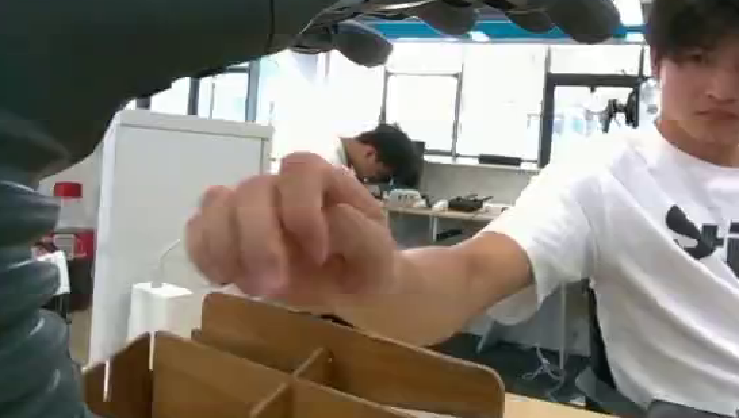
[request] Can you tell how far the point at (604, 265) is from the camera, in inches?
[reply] Its depth is about 29.6 in.
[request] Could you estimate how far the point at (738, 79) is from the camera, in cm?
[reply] The point at (738, 79) sits about 64.7 cm away.
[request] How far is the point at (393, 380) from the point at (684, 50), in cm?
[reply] It's about 61.9 cm.
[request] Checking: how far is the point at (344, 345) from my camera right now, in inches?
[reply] I'd say 11.5 in.
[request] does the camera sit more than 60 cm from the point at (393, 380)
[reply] No.
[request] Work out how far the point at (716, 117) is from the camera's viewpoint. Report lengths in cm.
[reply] The point at (716, 117) sits about 69.1 cm away.
